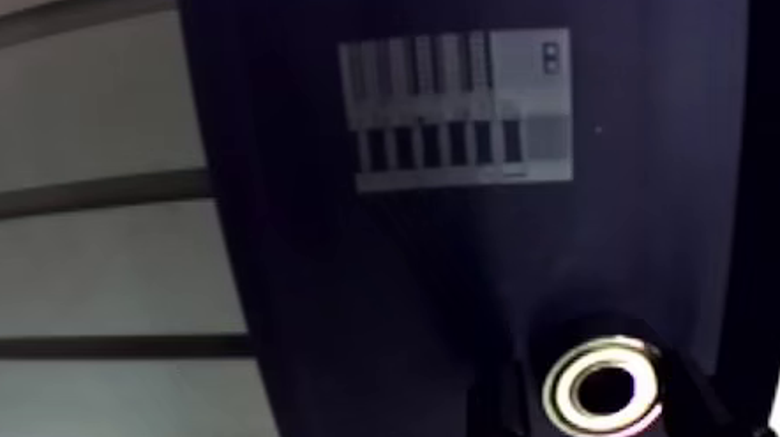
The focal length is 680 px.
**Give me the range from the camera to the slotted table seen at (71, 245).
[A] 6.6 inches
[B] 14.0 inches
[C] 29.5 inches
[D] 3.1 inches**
[A] 6.6 inches

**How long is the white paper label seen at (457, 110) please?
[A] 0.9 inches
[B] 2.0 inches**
[B] 2.0 inches

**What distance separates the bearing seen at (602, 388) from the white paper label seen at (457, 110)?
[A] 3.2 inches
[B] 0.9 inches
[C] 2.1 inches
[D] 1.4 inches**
[A] 3.2 inches

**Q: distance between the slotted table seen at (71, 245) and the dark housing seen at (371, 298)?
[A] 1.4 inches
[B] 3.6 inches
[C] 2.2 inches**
[B] 3.6 inches

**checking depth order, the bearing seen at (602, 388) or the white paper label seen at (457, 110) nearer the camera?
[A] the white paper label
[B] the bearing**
[A] the white paper label

